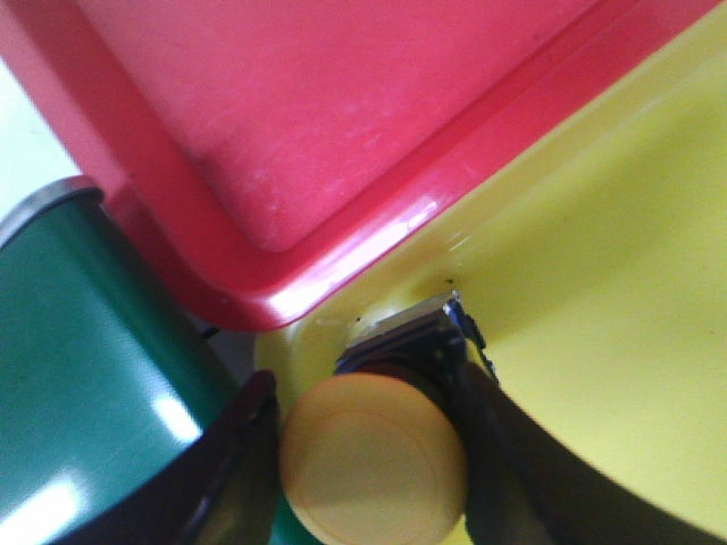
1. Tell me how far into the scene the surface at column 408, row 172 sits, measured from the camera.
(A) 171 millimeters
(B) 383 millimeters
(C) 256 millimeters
A
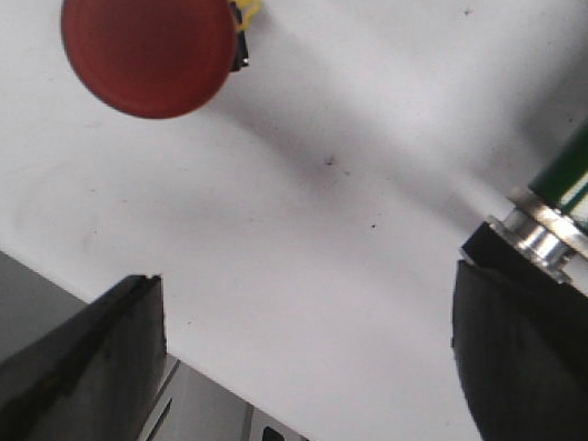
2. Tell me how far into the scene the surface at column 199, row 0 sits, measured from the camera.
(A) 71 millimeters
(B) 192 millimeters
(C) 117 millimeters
C
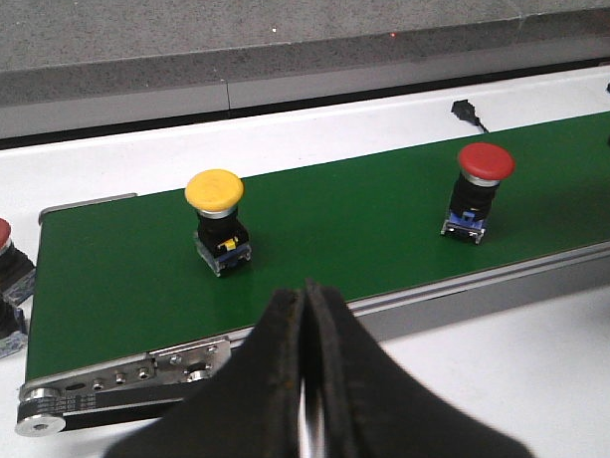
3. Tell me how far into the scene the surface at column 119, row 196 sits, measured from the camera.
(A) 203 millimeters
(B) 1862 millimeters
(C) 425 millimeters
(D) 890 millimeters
C
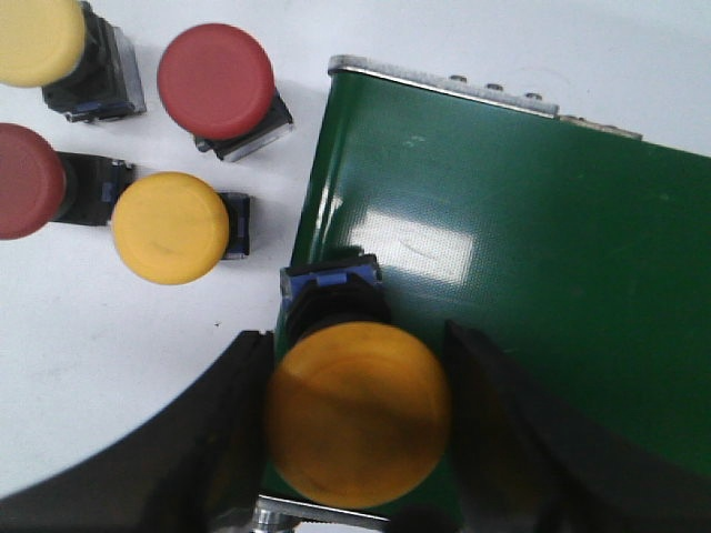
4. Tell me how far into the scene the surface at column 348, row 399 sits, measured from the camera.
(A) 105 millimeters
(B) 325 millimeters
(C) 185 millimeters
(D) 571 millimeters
A
